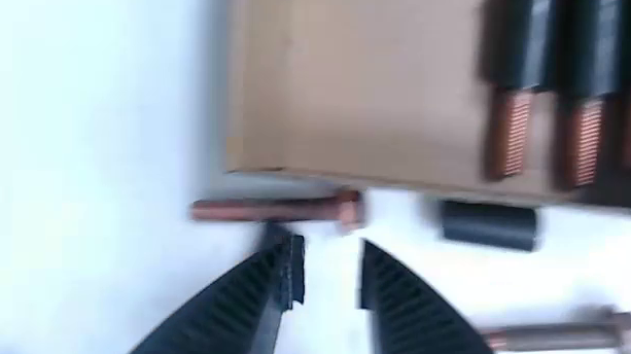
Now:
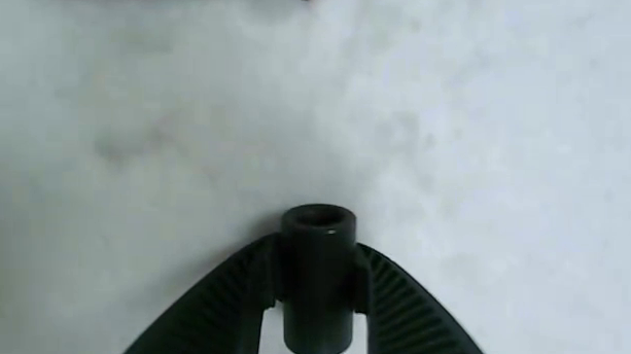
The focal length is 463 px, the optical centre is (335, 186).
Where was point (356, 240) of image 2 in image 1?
out of view
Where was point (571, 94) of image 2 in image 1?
out of view
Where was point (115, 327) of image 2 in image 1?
out of view
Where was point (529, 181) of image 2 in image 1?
out of view
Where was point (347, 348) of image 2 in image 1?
out of view
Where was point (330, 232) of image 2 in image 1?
out of view
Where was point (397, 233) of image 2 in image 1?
out of view
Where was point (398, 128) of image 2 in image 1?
out of view
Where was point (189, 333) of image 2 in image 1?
on the gripper
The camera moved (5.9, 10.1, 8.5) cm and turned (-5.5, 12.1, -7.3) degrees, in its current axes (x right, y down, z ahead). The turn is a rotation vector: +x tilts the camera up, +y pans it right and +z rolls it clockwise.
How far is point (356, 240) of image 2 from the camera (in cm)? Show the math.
Match in image 1: out of view, so can't triangulate
Depth ≈ 12.0 cm
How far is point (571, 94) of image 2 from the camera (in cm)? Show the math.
Match in image 1: out of view, so can't triangulate
Depth ≈ 12.0 cm
